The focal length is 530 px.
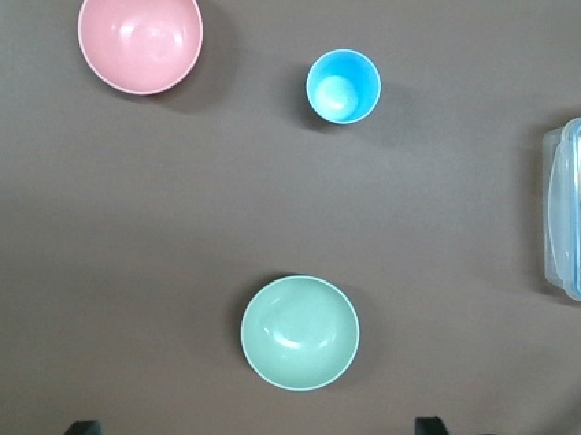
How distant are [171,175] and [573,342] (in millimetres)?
536

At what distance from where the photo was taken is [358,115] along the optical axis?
0.602 m

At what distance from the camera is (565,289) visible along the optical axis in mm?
595

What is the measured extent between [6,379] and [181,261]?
26.9 centimetres

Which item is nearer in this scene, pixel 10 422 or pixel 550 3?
pixel 550 3

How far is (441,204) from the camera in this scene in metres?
0.639

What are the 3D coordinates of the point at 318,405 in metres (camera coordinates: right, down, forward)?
(0.035, 0.237, 0.659)

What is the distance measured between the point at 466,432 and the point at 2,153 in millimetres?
669

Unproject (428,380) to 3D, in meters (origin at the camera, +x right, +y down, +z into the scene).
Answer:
(0.172, 0.205, 0.656)

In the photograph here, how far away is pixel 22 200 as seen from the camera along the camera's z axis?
64.0cm

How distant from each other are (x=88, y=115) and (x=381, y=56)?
1.160 ft

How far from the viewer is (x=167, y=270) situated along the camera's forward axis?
647 millimetres

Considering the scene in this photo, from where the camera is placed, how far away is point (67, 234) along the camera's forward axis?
64.3 centimetres

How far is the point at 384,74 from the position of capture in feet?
2.060

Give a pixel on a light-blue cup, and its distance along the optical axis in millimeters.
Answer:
[344,85], 619 millimeters

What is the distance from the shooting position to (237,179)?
63.9 cm
